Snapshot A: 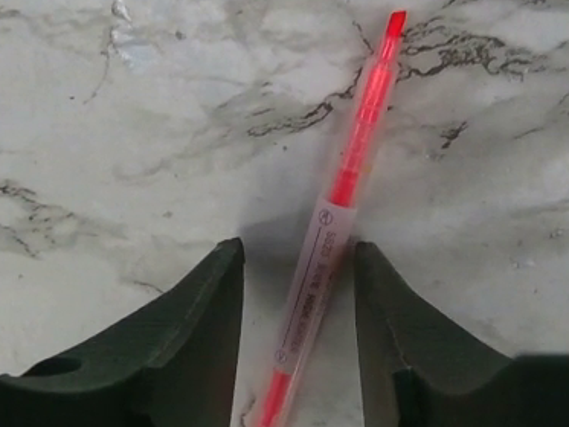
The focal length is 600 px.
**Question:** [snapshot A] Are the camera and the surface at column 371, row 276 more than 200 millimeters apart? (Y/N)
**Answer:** N.

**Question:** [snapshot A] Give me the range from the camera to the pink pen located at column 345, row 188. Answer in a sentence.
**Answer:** The estimated depth of the pink pen located at column 345, row 188 from the camera is 144 millimeters.

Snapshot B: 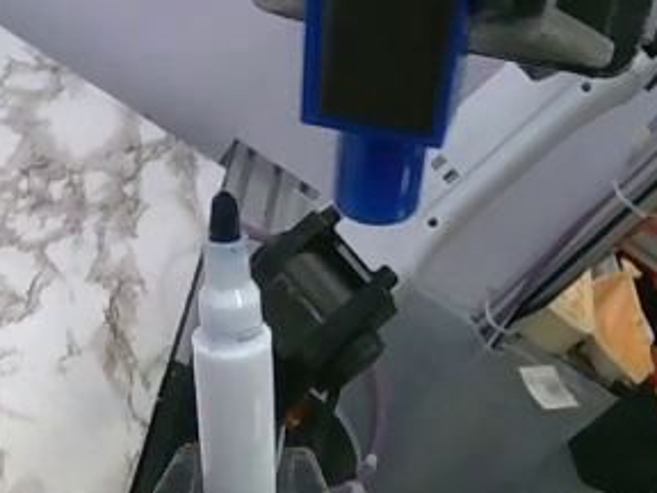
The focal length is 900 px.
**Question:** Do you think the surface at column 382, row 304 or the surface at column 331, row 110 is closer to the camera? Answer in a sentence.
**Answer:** The surface at column 382, row 304 and the surface at column 331, row 110 differ in depth, and the closer of them is the surface at column 331, row 110.

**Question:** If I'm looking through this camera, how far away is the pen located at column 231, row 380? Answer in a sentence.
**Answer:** The estimated depth of the pen located at column 231, row 380 from the camera is 98 millimeters.

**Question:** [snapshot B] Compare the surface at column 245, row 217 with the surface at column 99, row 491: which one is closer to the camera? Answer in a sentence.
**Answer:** Of the surface at column 99, row 491 and the surface at column 245, row 217, the one nearer the lens is the surface at column 99, row 491.

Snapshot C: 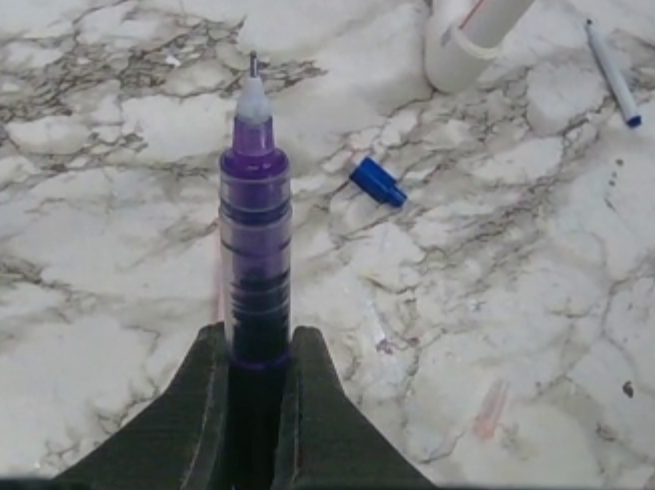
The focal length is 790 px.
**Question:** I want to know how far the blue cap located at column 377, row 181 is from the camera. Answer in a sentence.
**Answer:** The camera sees the blue cap located at column 377, row 181 at a depth of 440 millimeters.

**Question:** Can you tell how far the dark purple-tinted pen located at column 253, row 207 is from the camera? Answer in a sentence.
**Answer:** Looking through the camera, the dark purple-tinted pen located at column 253, row 207 is about 103 millimeters away.

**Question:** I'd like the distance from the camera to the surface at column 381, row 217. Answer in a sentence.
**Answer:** Relative to the camera, the surface at column 381, row 217 sits at a depth of 445 millimeters.

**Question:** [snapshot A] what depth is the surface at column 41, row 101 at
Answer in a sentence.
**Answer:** As far as I can tell, the surface at column 41, row 101 is 151 millimeters from the camera.

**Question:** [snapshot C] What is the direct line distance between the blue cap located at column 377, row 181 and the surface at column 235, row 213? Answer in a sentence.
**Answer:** Taking depth into account, the blue cap located at column 377, row 181 and the surface at column 235, row 213 are 341 millimeters apart.

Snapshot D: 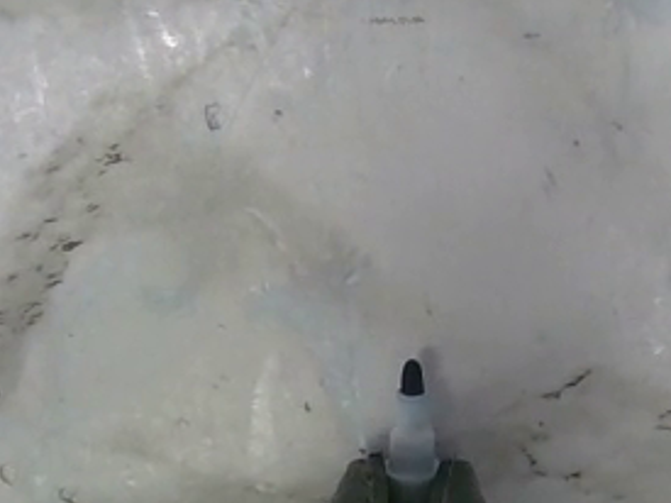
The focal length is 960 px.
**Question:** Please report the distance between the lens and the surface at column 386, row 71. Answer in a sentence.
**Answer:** From where the picture was taken, the surface at column 386, row 71 is about 133 millimeters away.

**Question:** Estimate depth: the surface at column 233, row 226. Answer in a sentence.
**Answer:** The depth of the surface at column 233, row 226 is 143 millimeters.

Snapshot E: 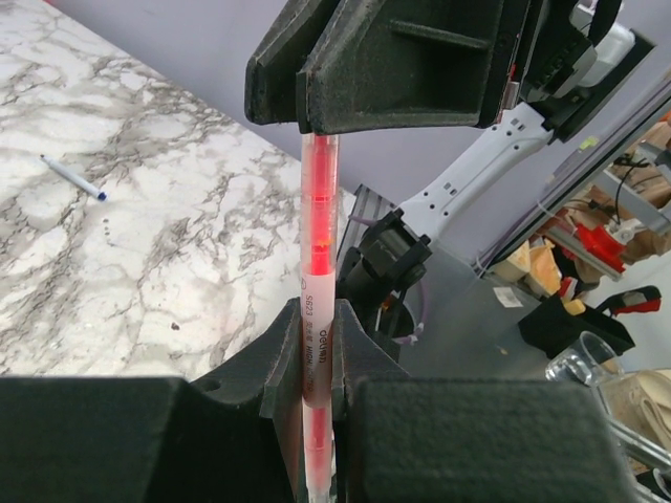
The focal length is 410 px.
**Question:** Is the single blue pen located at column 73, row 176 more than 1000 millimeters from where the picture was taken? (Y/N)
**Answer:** N.

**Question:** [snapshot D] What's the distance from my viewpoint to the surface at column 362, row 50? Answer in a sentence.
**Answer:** The depth of the surface at column 362, row 50 is 133 millimeters.

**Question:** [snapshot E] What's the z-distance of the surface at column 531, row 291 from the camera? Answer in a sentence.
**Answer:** The surface at column 531, row 291 has a depth from the camera of 914 millimeters.

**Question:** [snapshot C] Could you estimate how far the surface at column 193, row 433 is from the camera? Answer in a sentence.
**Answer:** The camera's distance to the surface at column 193, row 433 comes out to 92 millimeters.

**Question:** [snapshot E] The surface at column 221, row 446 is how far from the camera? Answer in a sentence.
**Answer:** The z-distance from the camera to the surface at column 221, row 446 is 51 millimeters.

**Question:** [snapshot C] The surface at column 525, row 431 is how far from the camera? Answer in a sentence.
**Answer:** Relative to the camera, the surface at column 525, row 431 sits at a depth of 423 millimeters.

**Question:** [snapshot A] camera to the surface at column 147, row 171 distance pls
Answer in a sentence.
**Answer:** The camera's distance to the surface at column 147, row 171 comes out to 153 millimeters.

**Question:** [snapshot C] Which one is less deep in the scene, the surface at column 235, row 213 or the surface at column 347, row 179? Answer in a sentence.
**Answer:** Between the surface at column 235, row 213 and the surface at column 347, row 179, the one more in the foreground is the surface at column 235, row 213.

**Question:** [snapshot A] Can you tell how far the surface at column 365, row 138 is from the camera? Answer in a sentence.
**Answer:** The surface at column 365, row 138 has a depth from the camera of 137 millimeters.

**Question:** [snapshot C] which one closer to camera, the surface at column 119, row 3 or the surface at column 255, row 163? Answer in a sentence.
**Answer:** The nearer to the camera, of the surface at column 119, row 3 and the surface at column 255, row 163, is the surface at column 255, row 163.

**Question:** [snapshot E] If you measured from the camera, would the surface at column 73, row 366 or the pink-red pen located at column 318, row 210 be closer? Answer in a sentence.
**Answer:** Of the two, the surface at column 73, row 366 and the pink-red pen located at column 318, row 210, the one nearest the camera is the pink-red pen located at column 318, row 210.

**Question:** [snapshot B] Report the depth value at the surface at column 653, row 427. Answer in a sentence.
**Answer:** From where the picture was taken, the surface at column 653, row 427 is about 749 millimeters away.

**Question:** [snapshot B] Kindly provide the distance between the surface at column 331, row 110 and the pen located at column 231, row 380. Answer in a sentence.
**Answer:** The vector from the surface at column 331, row 110 to the pen located at column 231, row 380 has a length of 34 millimeters.

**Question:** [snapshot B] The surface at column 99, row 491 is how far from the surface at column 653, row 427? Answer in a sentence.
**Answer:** The vector from the surface at column 653, row 427 to the surface at column 99, row 491 has a length of 486 millimeters.

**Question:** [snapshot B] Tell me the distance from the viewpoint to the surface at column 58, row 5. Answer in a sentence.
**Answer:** The z-distance from the camera to the surface at column 58, row 5 is 755 millimeters.

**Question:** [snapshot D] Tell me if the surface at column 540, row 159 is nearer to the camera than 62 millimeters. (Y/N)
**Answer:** N.

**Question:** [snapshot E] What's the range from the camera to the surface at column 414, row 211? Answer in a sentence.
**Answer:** The surface at column 414, row 211 appears at a camera distance of 503 millimeters.

